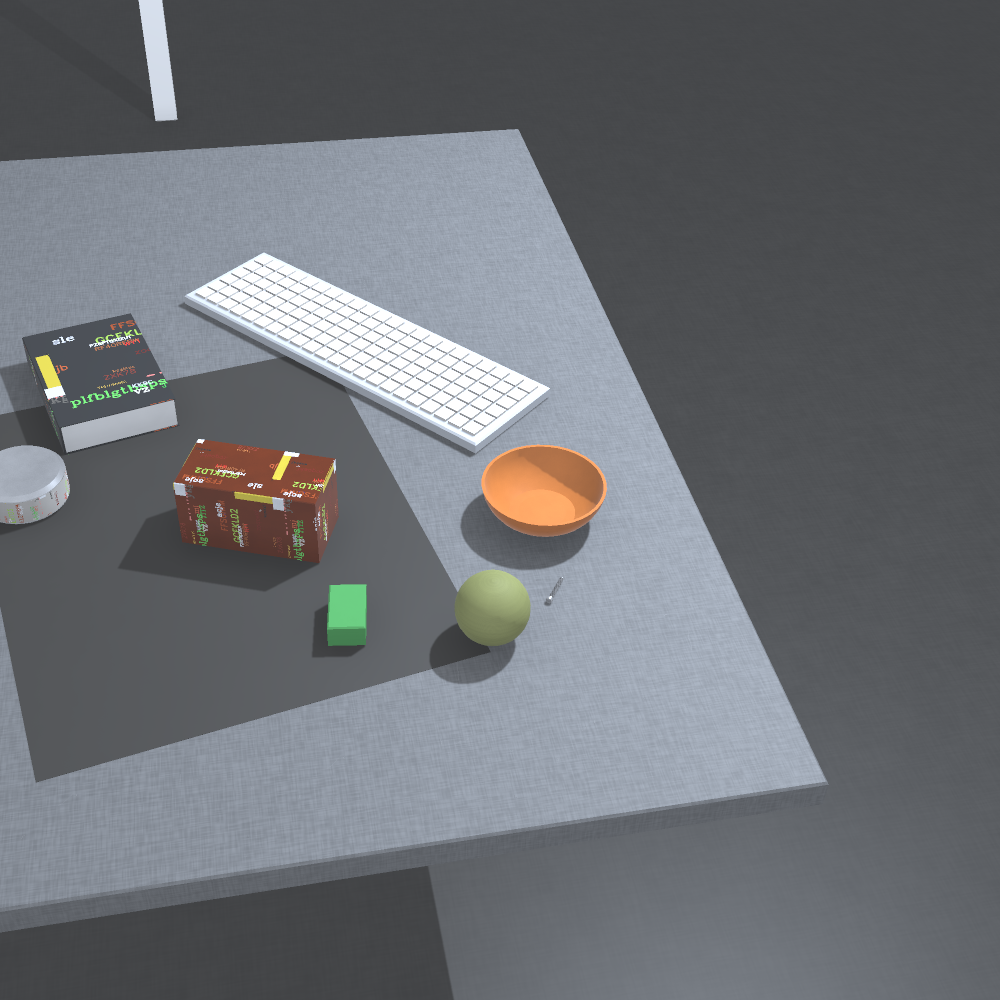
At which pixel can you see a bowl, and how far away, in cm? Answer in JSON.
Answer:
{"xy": [543, 489], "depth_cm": 136.7}

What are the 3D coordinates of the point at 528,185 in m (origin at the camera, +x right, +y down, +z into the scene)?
(0.039, -0.426, 1.853)

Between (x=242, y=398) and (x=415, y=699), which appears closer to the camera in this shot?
(x=415, y=699)

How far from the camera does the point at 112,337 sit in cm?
148.8

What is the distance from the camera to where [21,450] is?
4.391ft

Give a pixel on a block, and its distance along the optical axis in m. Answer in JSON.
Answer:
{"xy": [347, 615], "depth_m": 1.200}

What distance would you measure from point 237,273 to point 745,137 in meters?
2.231

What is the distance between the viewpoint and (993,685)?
6.984 feet

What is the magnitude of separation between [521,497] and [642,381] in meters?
1.395

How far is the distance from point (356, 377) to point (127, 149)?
2.167 m

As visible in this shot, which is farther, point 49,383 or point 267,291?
point 267,291

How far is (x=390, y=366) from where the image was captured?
4.909ft

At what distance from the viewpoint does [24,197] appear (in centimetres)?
178.4

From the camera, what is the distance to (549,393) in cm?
148.7

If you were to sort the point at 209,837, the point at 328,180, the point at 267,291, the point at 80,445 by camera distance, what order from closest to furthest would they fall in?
the point at 209,837 → the point at 80,445 → the point at 267,291 → the point at 328,180

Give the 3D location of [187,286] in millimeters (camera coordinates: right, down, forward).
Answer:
(-373, -255, 1636)

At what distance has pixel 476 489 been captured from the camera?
1.371 m

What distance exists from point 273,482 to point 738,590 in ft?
3.915

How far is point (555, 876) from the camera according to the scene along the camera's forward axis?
184.2 centimetres
